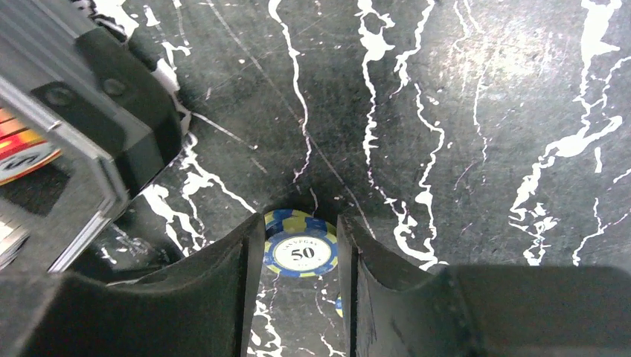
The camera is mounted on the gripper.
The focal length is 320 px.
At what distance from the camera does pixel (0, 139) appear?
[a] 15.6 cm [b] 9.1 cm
b

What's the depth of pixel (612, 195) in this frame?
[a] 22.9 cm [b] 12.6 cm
b

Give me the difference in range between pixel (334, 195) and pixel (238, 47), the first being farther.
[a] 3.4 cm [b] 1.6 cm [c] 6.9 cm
a

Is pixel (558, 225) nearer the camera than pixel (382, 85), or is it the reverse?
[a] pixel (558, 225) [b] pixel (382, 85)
b

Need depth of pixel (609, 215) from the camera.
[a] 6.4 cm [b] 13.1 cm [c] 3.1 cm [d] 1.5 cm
b

